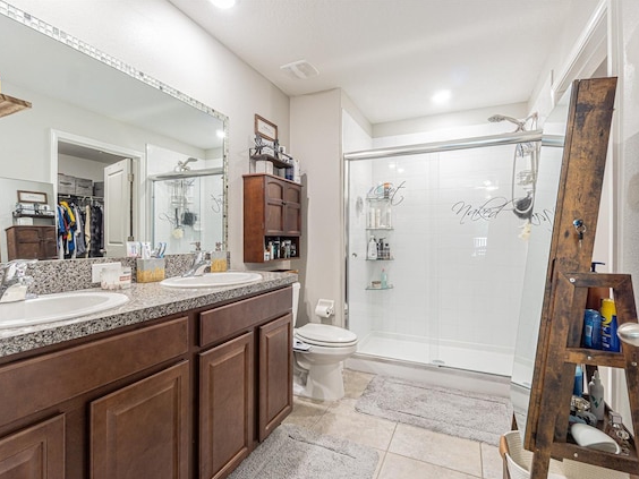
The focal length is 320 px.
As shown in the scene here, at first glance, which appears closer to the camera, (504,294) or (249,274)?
(249,274)

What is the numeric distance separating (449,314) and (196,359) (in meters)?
2.59

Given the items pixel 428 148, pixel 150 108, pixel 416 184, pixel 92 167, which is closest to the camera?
pixel 92 167

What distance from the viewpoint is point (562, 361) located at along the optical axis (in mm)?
885

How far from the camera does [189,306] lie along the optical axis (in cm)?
119

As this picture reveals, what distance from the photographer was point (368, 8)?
1.88 meters

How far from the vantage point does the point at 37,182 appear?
4.15ft

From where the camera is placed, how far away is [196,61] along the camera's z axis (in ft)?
6.60

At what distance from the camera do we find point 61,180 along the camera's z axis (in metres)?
1.34

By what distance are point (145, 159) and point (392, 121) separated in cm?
278

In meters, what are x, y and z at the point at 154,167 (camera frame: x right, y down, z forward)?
(-0.91, -0.40, 1.76)

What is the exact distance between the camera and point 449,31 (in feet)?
6.80

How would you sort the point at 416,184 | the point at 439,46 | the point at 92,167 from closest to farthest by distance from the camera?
the point at 92,167 → the point at 439,46 → the point at 416,184

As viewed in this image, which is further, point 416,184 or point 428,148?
point 416,184

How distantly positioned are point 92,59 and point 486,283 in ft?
10.9

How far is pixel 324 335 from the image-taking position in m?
2.25

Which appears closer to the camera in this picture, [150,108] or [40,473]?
[40,473]

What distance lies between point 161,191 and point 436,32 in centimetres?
201

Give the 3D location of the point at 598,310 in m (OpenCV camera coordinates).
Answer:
(0.86, 0.22, 0.96)

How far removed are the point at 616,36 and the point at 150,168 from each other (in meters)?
2.17

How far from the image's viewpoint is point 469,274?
121 inches

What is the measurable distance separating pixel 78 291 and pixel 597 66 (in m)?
2.70

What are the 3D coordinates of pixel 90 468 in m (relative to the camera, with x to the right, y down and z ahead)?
(-0.63, 0.63, 0.88)
